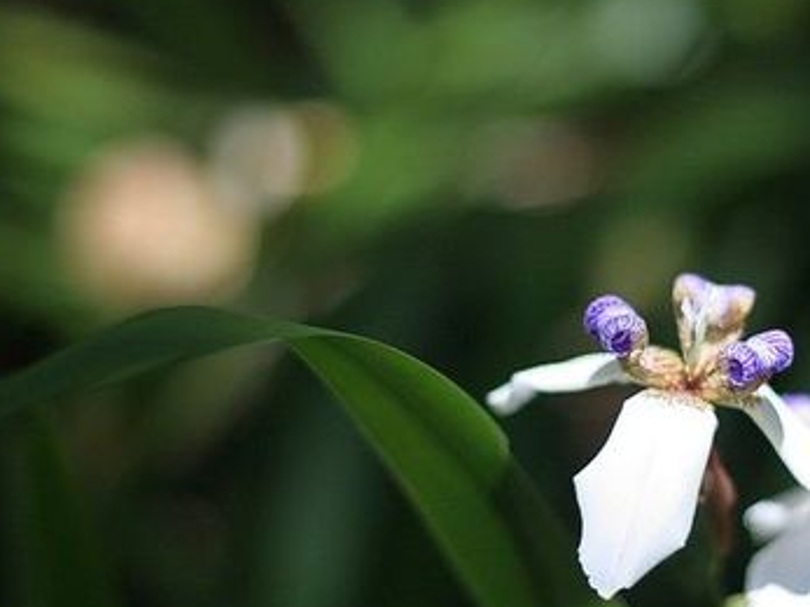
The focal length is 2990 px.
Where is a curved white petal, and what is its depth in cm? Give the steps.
Location: (643, 489)
Edges: (598, 591), (680, 400)
Apparent size = sqrt((680 - 598)**2 + (591 - 400)**2) = 208 px
Real size ~ 2.7 cm
Depth = focal length * real size / apparent size = 2990 * 2.7 / 208 = 38.8 cm
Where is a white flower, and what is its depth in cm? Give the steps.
Location: (673, 423)
Edges: (580, 559), (752, 292)
Apparent size = sqrt((752 - 580)**2 + (559 - 292)**2) = 318 px
Real size ~ 4.2 cm
Depth = focal length * real size / apparent size = 2990 * 4.2 / 318 = 39.5 cm
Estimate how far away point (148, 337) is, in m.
0.40
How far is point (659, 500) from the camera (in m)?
0.39
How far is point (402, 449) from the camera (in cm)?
41.1
